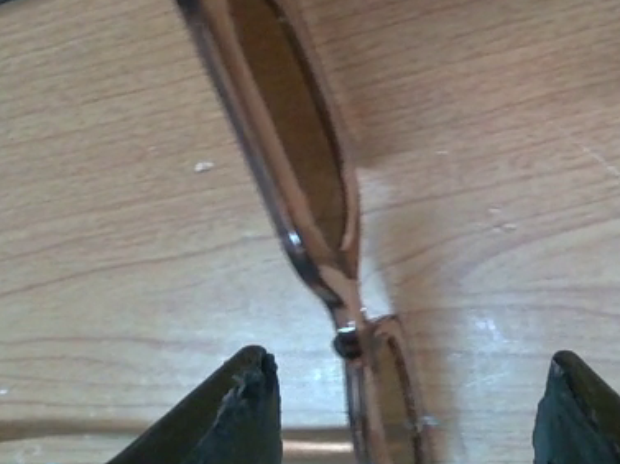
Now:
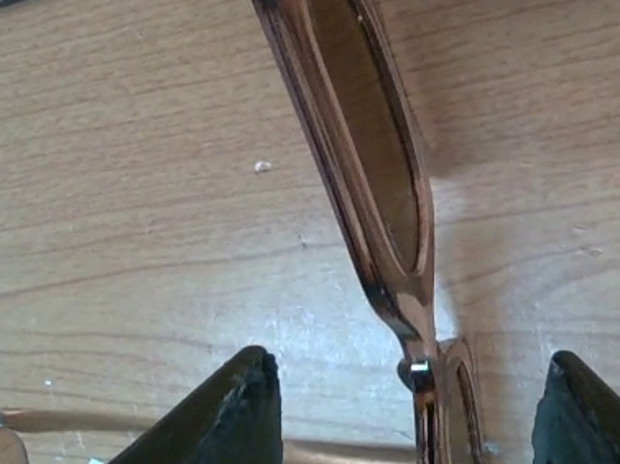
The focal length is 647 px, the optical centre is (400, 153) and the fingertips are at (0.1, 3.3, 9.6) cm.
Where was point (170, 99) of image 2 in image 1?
[114, 107]
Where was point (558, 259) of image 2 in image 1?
[477, 237]
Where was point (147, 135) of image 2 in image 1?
[93, 142]
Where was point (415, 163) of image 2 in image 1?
[341, 156]
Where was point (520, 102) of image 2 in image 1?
[433, 95]
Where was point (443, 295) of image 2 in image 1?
[375, 277]
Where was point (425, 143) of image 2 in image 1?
[350, 137]
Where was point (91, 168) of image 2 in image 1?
[40, 177]
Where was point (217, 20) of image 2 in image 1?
[155, 32]
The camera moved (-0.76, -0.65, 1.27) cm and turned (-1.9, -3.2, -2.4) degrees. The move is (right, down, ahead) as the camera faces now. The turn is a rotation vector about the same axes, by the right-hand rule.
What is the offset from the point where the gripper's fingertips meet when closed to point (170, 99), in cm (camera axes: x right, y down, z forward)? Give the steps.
In image 1: (114, 107)
Lens distortion: small
With the camera's turn undone = (114, 107) rotated by (1.9, 3.2, 2.4) degrees = (158, 76)
Parallax in y = 76 - 99 = -23 px
Pixels from centre = 76 - 153 = -77 px
Depth = (focal length · move down - pixels from centre · move ahead) / parallax = (647 · (-0.65) - (-77) · 1.27) / (-23) = (-420.55 - (-97.79)) / (-23) = -322.76 / (-23) = 14.0 cm
Right of the camera = (x - centre x) · depth / focal length = (170 - 400) · 14.0 / 647 = -5.0 cm
Down from the camera = (y - centre y) · depth / focal length = (99 - 153) · 14.0 / 647 = -1.2 cm
From the fingertips = (right, down, depth) - fingertips = (-5.0, -1.2, 14.0) - (0.1, 3.3, 9.6) = (-5.1, -4.5, 4.4) cm
Is that point where the fingertips would close? no
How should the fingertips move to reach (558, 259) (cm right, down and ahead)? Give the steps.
In image 1: (477, 237)
Lens distortion: small
With the camera's turn undone = (477, 237) rotated by (1.9, 3.2, 2.4) degrees = (510, 220)
Parallax in x = 510 - 558 = -48 px
Pixels from centre = 510 - 400 = 110 px
Depth = (focal length · move right - pixels from centre · move ahead) / parallax = (647 · (-0.76) - 110 · 1.27) / (-48) = (-491.72 - 139.7) / (-48) = -631.42 / (-48) = 13.2 cm
Right of the camera = (x - centre x) · depth / focal length = (558 - 400) · 13.2 / 647 = 3.2 cm
Down from the camera = (y - centre y) · depth / focal length = (259 - 153) · 13.2 / 647 = 2.2 cm
From the fingertips = (right, down, depth) - fingertips = (3.2, 2.2, 13.2) - (0.1, 3.3, 9.6) = (3.1, -1.1, 3.6) cm
Is that point where the fingertips would close? no
